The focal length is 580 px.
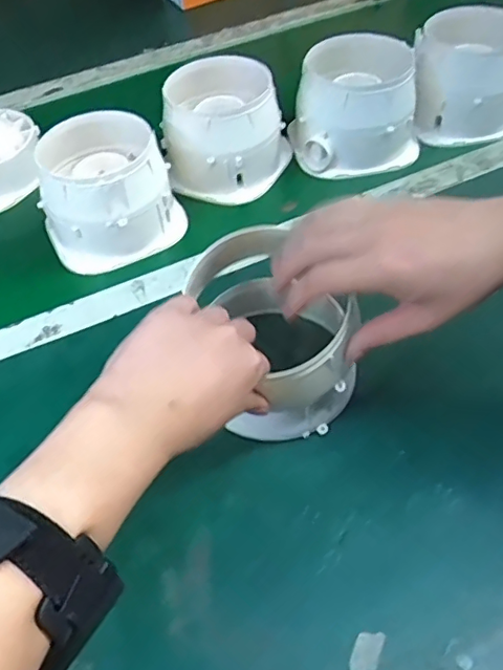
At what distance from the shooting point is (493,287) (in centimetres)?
34.9

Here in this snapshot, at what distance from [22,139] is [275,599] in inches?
21.88

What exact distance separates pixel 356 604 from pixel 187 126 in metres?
0.455

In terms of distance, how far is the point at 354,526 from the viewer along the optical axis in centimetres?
39.2

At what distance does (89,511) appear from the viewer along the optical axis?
0.235 metres

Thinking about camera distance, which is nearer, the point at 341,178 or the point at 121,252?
the point at 121,252

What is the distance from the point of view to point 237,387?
12.62 inches

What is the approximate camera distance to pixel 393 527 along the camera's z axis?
393 millimetres

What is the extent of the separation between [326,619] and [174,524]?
110mm

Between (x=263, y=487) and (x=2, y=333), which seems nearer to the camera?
(x=263, y=487)

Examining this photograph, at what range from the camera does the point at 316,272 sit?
359 millimetres

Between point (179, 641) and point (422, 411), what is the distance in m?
0.235

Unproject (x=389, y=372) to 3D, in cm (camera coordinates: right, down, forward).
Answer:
(10.7, 2.9, 46.1)

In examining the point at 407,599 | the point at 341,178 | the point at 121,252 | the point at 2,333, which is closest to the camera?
the point at 407,599

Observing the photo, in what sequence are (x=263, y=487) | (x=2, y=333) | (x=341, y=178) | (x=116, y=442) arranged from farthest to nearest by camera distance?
(x=341, y=178), (x=2, y=333), (x=263, y=487), (x=116, y=442)

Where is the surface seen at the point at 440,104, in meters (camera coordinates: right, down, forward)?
(0.205, -0.250, 0.641)

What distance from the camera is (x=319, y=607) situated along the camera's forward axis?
0.360 meters

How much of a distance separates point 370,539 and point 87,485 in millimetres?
219

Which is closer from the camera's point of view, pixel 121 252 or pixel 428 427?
pixel 428 427

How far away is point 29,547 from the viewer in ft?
0.701

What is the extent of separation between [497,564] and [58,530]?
28.4 cm

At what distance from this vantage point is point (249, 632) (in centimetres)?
35.1

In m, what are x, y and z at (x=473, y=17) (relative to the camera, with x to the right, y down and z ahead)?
(0.247, -0.355, 0.661)
